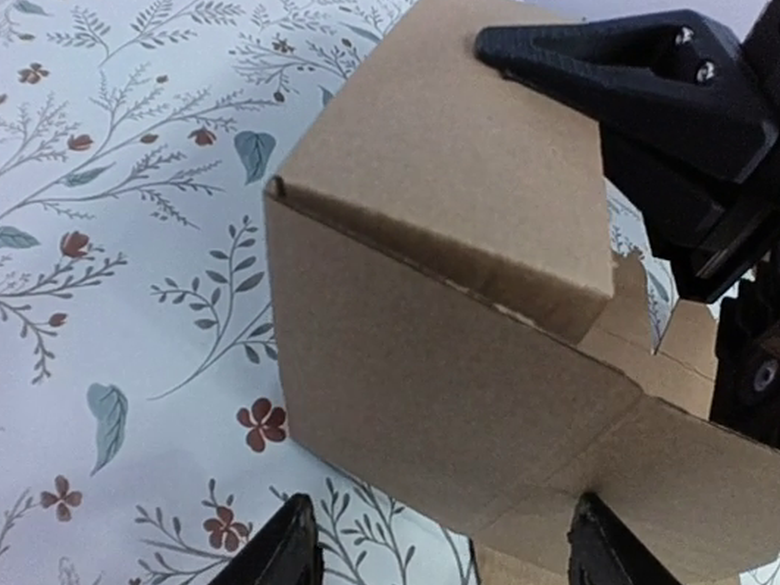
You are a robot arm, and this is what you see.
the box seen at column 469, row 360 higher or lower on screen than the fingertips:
Higher
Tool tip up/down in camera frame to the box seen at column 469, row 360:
Up
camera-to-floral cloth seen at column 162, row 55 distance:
21.8 centimeters
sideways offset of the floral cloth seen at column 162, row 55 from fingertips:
14.8 centimeters left
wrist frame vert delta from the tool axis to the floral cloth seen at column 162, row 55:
9.4 centimeters up
